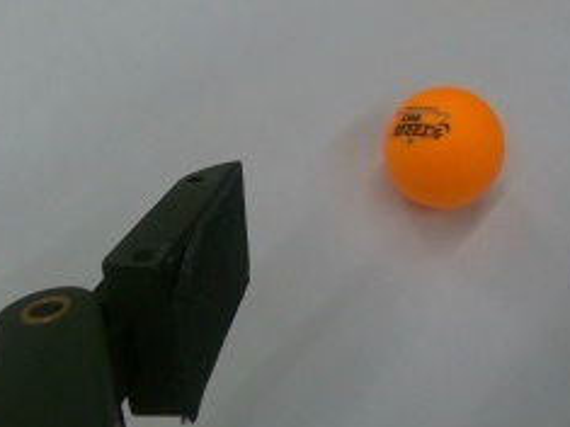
How much is the width of the orange ball in mm? Tell me briefly.
Width-wise, the orange ball comes in at 37 mm.

the depth at the orange ball in mm? Answer in a sentence.
The distance between the camera and the orange ball comes out to 159 mm.

